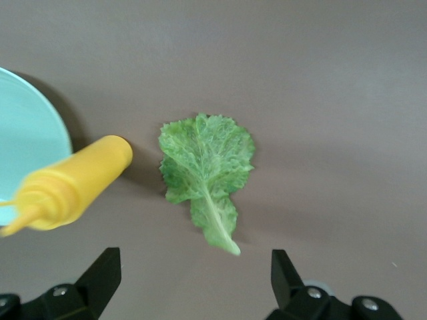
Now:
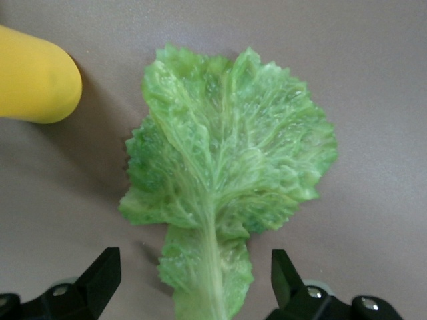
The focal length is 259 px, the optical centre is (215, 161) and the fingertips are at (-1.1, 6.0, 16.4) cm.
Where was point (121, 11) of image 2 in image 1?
[139, 111]
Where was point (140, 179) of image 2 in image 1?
[171, 182]
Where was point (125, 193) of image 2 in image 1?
[166, 191]
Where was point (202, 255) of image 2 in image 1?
[208, 209]
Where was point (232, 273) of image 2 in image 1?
[225, 213]
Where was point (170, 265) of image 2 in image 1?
[196, 217]
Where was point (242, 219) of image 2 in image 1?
[223, 187]
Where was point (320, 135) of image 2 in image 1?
[245, 139]
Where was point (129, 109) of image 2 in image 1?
[156, 152]
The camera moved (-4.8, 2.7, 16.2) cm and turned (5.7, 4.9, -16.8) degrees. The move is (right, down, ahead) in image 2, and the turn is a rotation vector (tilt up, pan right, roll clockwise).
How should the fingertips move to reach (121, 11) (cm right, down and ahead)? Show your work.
In image 1: (139, 111)
Lens distortion: small
With the camera's turn undone = (139, 111) rotated by (-5.7, -4.9, 16.8) degrees = (131, 113)
Disparity in y = 113 − 11 = 102 px
Pixels from centre = 113 − 161 = -48 px
Depth = (focal length × move down − pixels from centre × move ahead) / disparity = (259 × 2.7 − (-48) × 16.2) / 102 = (699.3 − (-777.6)) / 102 = 1476.9 / 102 = 14.5 cm
Right of the camera = (x − centre x) × depth / focal length = (121 − 215) × 14.5 / 259 = -5.3 cm
Down from the camera = (y − centre y) × depth / focal length = (11 − 161) × 14.5 / 259 = -8.4 cm
From the fingertips = (right, down, depth) − fingertips = (-5.3, -8.4, 14.5) − (-1.1, 6.0, 16.4) = (-4.2, -14.4, -1.9) cm
Is that point where the fingertips would close? no
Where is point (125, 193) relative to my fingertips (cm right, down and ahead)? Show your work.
In image 1: (166, 191)
Lens distortion: small
With the camera's turn undone = (166, 191) rotated by (-5.7, -4.9, 16.8) degrees = (131, 199)
Disparity in x = 131 − 125 = 6 px, too small to triangulate
Depth by eye ≈ 15.5 cm
Right of the camera = (x − centre x) × depth / focal length = (125 − 215) × 15.5 / 259 = -5.4 cm
Down from the camera = (y − centre y) × depth / focal length = (193 − 161) × 15.5 / 259 = 1.9 cm
From the fingertips = (right, down, depth) − fingertips = (-5.4, 1.9, 15.5) − (-1.1, 6.0, 16.4) = (-4.3, -4.1, -0.9) cm
Is that point where the fingertips would close? no
